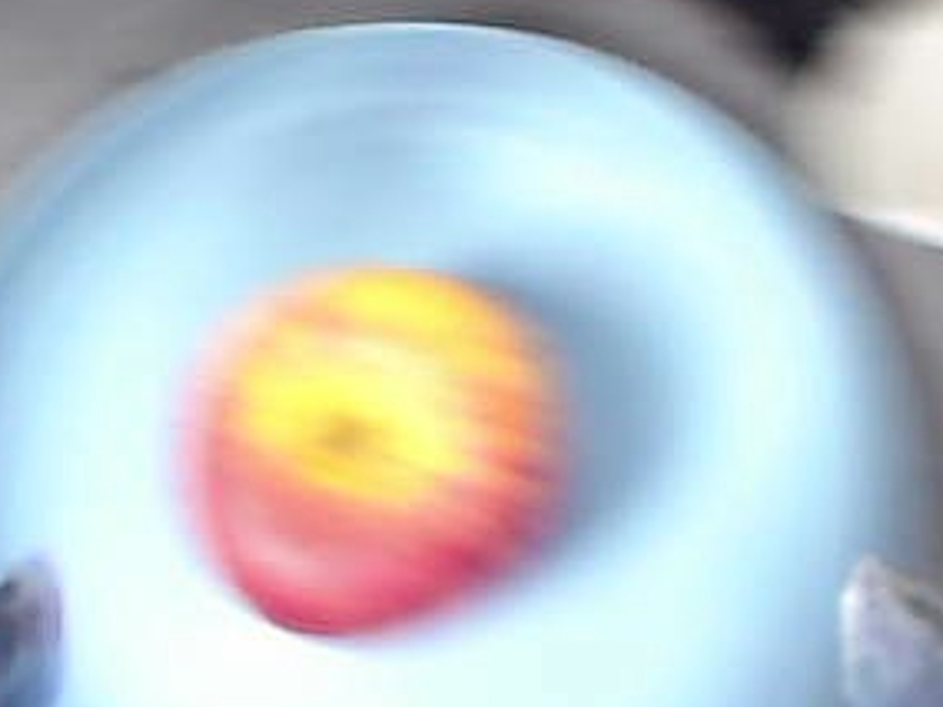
is the apple over 30 mm wide
Return JSON.
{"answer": true}
Okay, the apple versus the plate: which one's closer to the camera? Return JSON.
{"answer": "apple"}
